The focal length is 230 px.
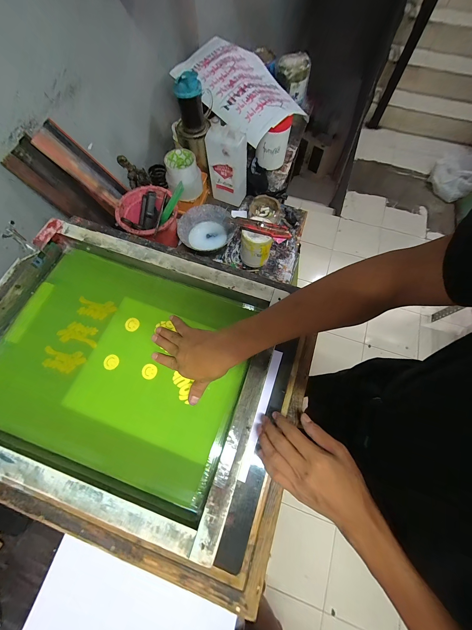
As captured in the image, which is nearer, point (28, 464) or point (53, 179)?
point (28, 464)

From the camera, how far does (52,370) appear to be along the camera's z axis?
0.41 meters

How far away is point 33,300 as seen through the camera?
0.46 m

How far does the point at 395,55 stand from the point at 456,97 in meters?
0.57

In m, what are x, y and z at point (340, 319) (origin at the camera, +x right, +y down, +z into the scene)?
(0.135, 0.006, 0.303)

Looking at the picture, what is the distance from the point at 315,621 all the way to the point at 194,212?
164.7 centimetres

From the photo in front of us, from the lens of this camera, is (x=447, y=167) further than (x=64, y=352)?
Yes

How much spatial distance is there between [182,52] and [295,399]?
127.1cm

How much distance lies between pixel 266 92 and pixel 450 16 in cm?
180.0

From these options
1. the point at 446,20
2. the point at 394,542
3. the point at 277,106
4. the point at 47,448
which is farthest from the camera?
the point at 446,20

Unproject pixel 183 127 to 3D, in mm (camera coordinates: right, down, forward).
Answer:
(-150, -532, 668)

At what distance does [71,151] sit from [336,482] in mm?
825

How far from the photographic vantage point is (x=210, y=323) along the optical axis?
0.45 metres

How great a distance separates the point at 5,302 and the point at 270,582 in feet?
4.73

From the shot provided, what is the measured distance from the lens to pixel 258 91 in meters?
0.71

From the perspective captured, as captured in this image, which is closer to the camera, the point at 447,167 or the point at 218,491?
the point at 218,491

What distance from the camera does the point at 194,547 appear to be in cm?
30.1

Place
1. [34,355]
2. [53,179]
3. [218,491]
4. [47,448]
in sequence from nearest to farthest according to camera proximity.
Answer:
[218,491], [47,448], [34,355], [53,179]

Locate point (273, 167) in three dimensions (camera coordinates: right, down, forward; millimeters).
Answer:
(128, -509, 814)

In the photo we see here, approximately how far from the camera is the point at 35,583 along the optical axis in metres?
0.44

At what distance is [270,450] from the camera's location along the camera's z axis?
330 millimetres

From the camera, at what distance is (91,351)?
42.8 cm

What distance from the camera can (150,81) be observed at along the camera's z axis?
765 millimetres
